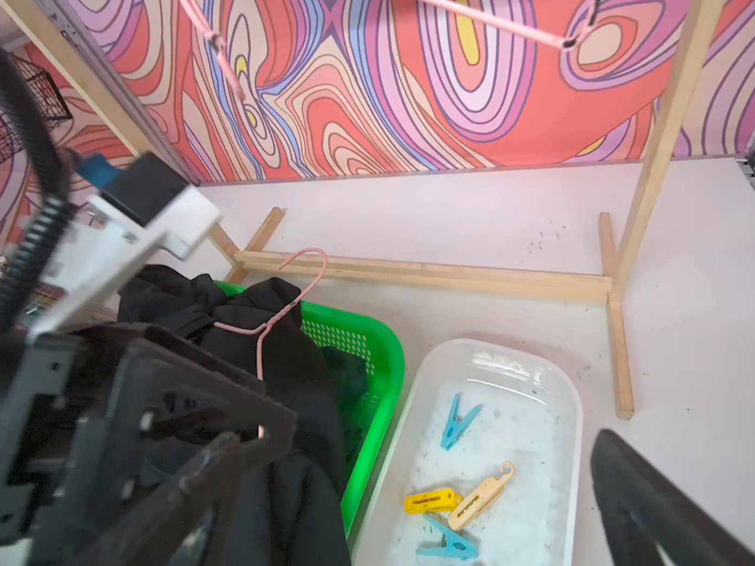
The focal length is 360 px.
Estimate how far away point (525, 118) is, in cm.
65.5
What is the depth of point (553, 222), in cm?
58.5
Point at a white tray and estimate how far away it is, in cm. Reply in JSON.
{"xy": [527, 426], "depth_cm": 39.5}
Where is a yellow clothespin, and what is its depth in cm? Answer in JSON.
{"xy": [434, 502], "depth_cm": 35.3}
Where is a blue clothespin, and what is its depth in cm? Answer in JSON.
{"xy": [455, 428], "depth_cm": 40.1}
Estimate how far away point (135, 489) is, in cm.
13.6
